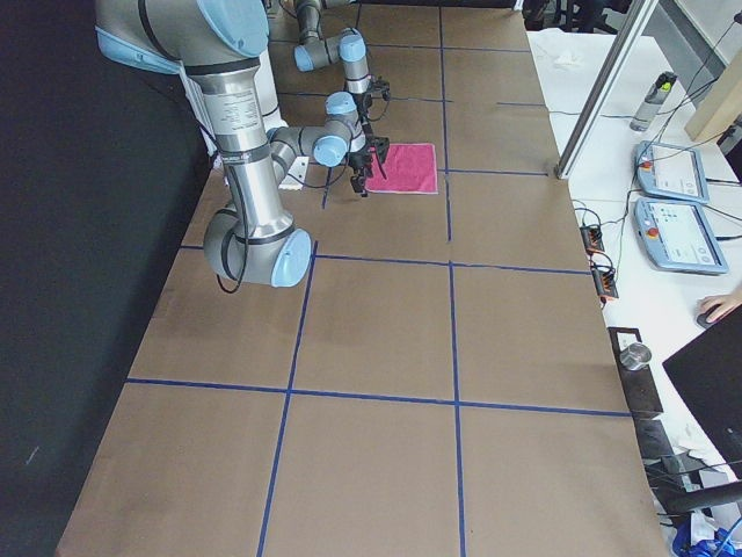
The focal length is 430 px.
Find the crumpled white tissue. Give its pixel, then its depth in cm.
(567, 58), 203.9 cm
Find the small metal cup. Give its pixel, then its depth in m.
(634, 356), 1.079 m
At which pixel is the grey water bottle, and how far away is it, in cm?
(660, 89), 162.6 cm
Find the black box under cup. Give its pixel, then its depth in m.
(641, 395), 1.053 m
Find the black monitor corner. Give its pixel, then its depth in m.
(707, 371), 0.879 m
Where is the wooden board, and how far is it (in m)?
(720, 105), 1.595 m
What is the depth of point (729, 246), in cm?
140.1
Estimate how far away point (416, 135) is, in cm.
157.0
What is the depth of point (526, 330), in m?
1.116
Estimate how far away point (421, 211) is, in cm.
135.1
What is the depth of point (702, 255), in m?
1.359
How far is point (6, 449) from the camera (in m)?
0.806
